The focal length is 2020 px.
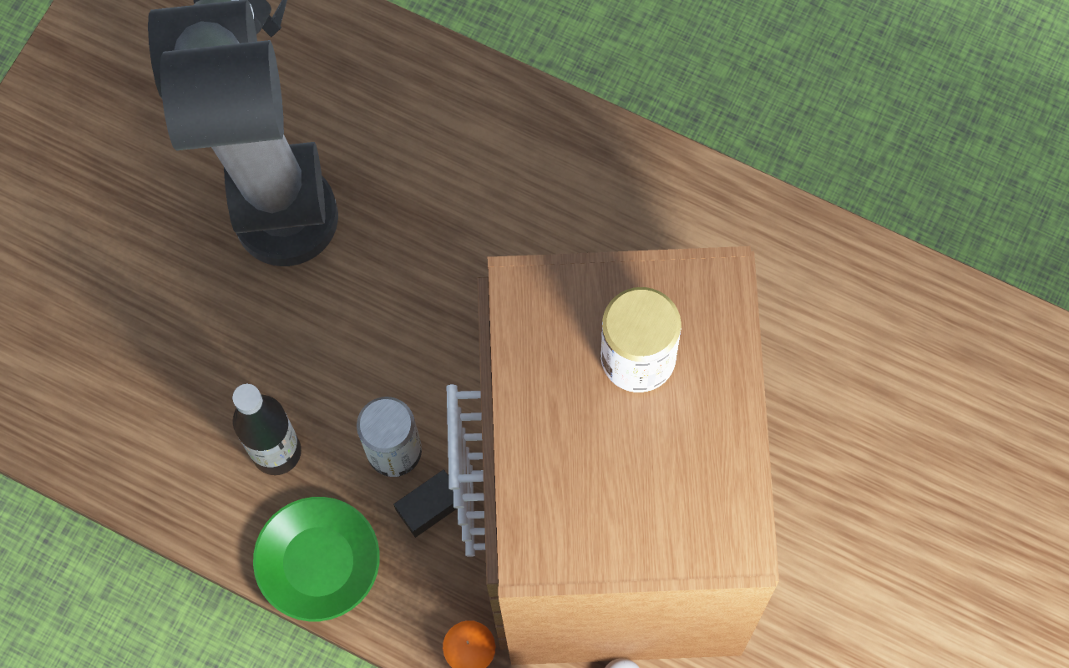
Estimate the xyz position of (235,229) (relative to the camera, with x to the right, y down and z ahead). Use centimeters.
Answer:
(-35.4, -12.4, 239.2)

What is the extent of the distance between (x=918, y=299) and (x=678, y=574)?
675 mm

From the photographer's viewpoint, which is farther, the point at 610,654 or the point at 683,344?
the point at 610,654

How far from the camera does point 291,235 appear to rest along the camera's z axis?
8.081ft

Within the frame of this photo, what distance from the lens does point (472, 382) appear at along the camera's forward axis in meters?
2.438

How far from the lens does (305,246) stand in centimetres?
245.8

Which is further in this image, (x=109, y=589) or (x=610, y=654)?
(x=109, y=589)

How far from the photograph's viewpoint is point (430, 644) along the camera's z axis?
2.341 m

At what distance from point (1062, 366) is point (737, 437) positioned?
2.074 feet

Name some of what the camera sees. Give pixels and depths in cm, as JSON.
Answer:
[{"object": "plate", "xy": [316, 559], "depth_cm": 237.1}]

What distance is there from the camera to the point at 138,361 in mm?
2453

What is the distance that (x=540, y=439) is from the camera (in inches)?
77.95

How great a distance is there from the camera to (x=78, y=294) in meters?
2.482

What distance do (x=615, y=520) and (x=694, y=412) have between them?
5.26 inches

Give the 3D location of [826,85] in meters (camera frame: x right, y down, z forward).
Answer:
(0.472, -0.402, 3.277)

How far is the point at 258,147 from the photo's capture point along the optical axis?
209.8cm

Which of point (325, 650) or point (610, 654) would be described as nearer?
point (610, 654)

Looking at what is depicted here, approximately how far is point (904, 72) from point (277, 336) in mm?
1299
